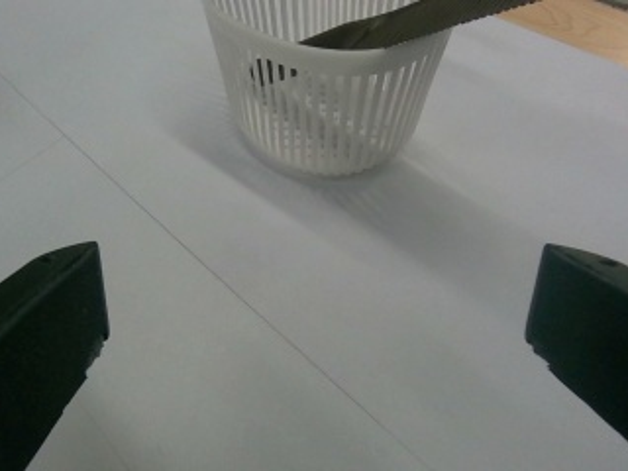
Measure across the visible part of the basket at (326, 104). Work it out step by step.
True size ~ 11.2 cm
Edge pixels: (226, 88), (428, 88)
Size in the image = 428 - 226 = 202 px
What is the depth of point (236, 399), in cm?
20.3
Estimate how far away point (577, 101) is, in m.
0.28
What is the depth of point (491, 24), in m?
0.33
